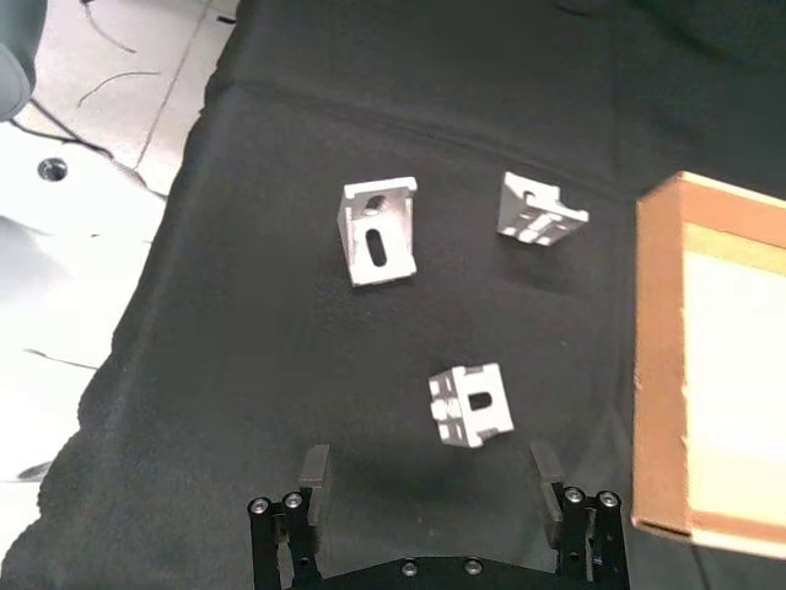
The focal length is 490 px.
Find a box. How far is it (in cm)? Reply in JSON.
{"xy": [710, 258], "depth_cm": 32.1}
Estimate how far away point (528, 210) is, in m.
0.256
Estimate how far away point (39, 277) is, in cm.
53.6
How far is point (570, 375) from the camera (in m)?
0.275
